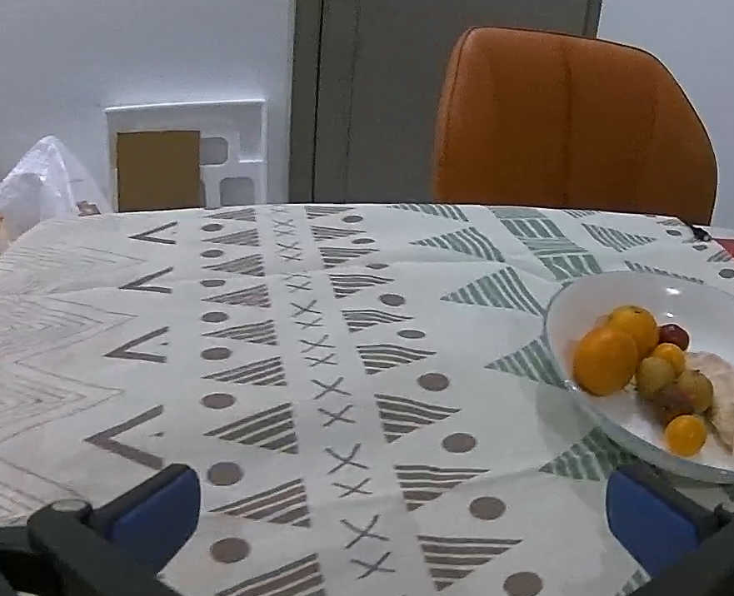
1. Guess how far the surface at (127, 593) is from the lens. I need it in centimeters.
6.8 centimeters.
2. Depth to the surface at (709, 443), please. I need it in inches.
12.6 inches.
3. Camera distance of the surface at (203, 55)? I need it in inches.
61.5 inches.
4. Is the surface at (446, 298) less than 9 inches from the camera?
No.
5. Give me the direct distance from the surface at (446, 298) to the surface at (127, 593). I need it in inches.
15.3 inches.
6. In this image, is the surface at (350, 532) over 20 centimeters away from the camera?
Yes.
